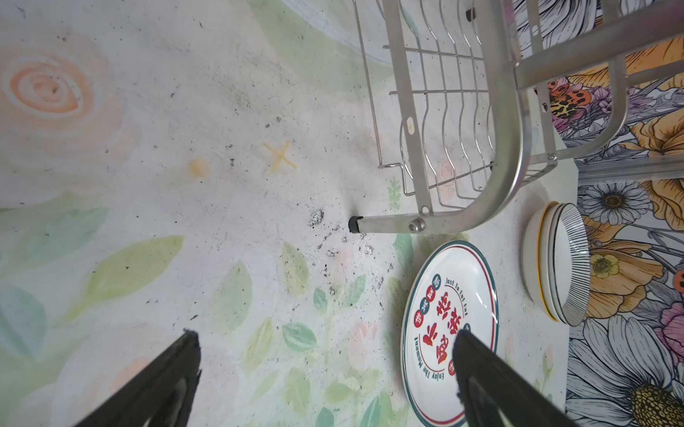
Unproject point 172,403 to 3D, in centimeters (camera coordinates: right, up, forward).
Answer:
(-5.3, -5.5, 8.0)

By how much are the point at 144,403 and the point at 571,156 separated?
0.476m

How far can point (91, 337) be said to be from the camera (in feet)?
0.462

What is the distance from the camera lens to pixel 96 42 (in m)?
0.141

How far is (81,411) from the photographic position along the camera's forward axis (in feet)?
0.456

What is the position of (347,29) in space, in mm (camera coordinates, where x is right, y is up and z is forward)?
(5, 177, 257)

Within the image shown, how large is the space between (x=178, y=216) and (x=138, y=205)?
0.88 inches

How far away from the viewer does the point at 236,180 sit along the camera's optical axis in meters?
0.190

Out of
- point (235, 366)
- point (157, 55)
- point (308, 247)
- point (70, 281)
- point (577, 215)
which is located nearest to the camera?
point (70, 281)

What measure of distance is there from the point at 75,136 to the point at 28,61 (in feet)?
0.133

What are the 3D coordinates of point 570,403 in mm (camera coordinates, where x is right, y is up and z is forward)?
(534, -416, 659)

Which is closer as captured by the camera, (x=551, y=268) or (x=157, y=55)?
(x=157, y=55)

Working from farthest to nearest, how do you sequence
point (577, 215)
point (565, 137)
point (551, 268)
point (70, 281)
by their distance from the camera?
point (565, 137), point (577, 215), point (551, 268), point (70, 281)

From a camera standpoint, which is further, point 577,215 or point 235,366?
point 577,215

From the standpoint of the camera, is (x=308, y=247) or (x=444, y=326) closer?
(x=308, y=247)

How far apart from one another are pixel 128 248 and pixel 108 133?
0.216 feet

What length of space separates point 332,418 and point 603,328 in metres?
0.763

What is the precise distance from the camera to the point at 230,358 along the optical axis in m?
0.187

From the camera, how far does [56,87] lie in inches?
5.16

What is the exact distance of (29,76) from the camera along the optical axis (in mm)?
125

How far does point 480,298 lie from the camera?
0.364 m

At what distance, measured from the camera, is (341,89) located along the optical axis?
9.87 inches

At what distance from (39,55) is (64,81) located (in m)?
0.015
